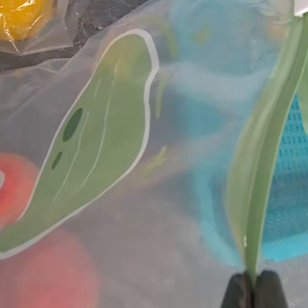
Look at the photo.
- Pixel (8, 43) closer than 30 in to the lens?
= yes
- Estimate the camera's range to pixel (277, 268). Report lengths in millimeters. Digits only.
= 423
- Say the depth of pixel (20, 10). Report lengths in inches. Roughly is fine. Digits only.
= 13
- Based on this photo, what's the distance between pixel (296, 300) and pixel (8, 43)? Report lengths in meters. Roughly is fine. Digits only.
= 0.38
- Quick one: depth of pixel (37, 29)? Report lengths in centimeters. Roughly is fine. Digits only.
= 36
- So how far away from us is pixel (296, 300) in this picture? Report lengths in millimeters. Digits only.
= 420
